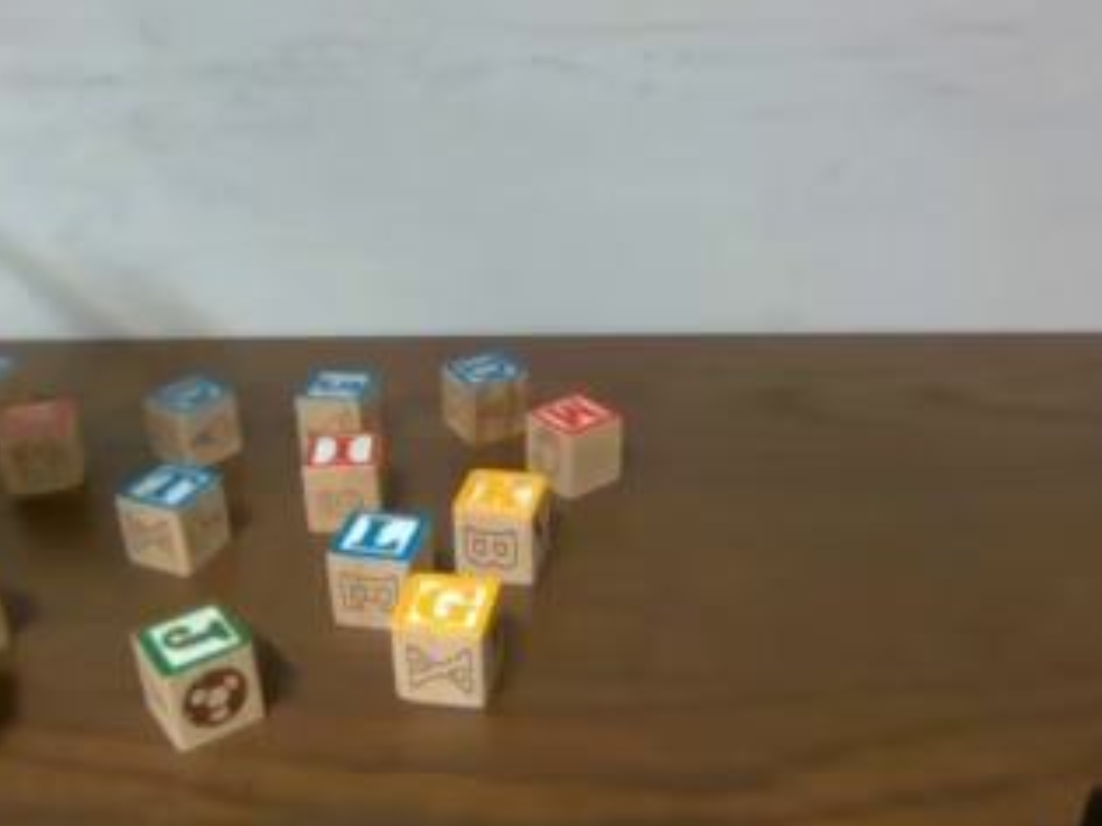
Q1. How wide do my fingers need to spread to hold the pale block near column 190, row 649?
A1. 0.035 m

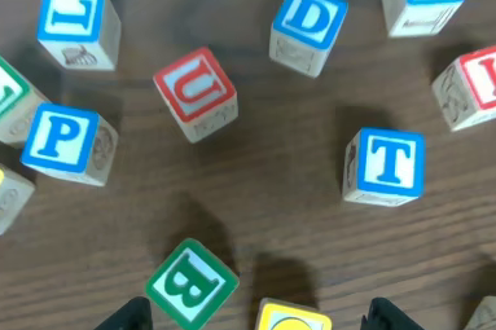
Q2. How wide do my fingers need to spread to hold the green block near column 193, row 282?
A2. 0.030 m

